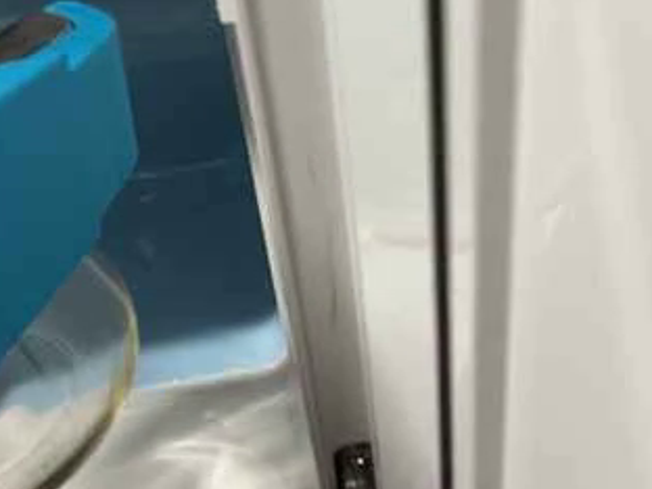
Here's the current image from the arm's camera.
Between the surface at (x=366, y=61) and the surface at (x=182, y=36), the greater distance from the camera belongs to the surface at (x=182, y=36).
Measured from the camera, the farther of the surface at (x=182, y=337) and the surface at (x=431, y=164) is the surface at (x=182, y=337).
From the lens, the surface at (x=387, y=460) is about 20.3 centimeters away.
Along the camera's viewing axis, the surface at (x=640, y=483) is 13.2 centimeters out.
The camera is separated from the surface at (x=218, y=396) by 30.9 centimeters.
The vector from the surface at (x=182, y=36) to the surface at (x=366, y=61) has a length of 26.3 centimeters.
